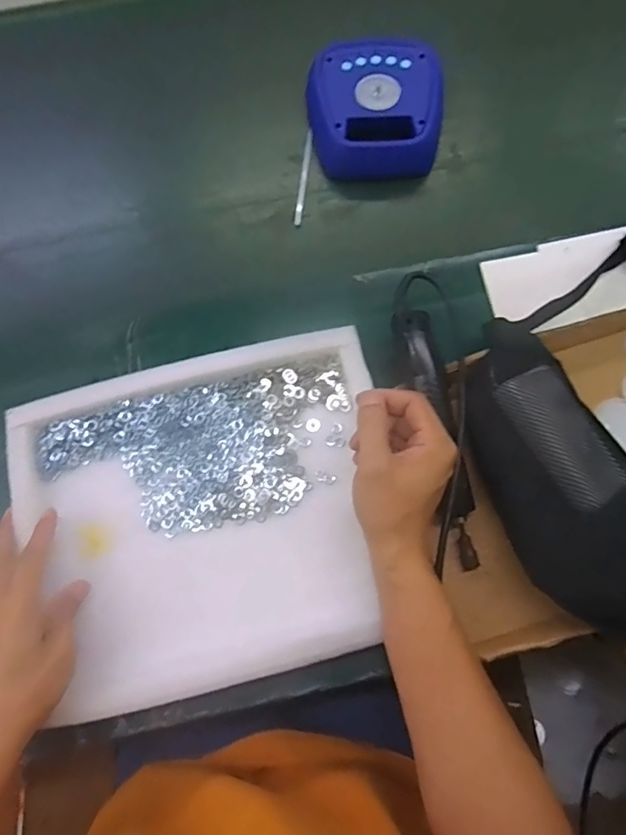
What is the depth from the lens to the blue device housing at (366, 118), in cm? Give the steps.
Opposite edges: (374, 38), (374, 181)
Real size across the line of sight ≈ 17.1 cm
Size in pixels = 181 − 38 = 143 px
Focal length ≈ 520 px
Depth = focal length × real size / size in pixels = 520 × 17.1 / 143 = 62.2 cm
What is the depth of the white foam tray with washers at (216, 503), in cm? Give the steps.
Opposite edges: (7, 469), (371, 387)
Real size across the line of sight ≈ 34.7 cm
Size in pixels = √((371 − 7)² + (469 − 387)²) = 373 px
Depth = focal length × real size / size in pixels = 520 × 34.7 / 373 = 48.4 cm
